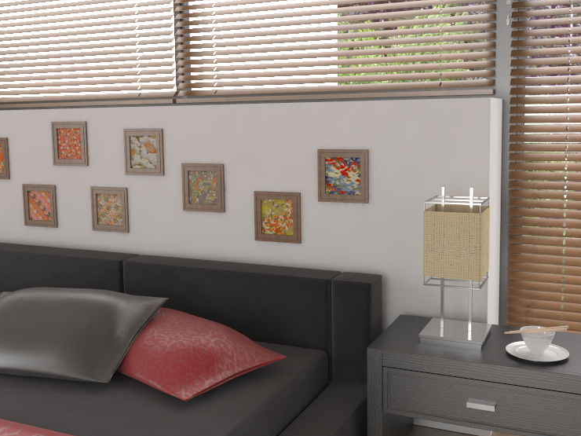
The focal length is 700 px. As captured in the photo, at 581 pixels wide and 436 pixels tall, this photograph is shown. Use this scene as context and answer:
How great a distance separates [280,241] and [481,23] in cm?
115

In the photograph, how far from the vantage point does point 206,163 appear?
9.37 feet

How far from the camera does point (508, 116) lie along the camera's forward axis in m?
2.65

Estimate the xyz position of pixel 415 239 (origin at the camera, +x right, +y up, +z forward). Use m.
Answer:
(0.46, -0.08, 2.55)

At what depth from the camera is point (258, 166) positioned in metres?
2.77

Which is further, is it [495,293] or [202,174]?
[202,174]

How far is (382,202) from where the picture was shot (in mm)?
2582

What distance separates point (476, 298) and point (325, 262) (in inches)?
22.7

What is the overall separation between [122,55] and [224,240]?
1157 mm

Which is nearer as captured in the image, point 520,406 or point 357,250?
point 520,406

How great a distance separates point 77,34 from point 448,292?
2171 millimetres

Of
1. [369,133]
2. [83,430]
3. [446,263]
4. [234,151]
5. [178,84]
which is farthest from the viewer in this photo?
[178,84]

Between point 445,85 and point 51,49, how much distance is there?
6.54 feet

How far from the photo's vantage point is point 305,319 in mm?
2569

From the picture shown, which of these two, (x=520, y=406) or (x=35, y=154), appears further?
(x=35, y=154)

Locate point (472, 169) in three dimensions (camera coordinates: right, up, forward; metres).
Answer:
(0.63, 0.17, 2.43)

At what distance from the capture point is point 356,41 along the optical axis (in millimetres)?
2837

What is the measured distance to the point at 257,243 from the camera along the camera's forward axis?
2.82m

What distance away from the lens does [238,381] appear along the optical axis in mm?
2246

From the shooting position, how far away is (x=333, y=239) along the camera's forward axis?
2.68 metres

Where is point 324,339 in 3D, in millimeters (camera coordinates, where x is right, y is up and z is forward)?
(123, -440, 2549)

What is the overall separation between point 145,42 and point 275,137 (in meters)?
0.95

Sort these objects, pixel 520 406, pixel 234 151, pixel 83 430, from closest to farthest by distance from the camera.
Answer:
pixel 83 430 → pixel 520 406 → pixel 234 151
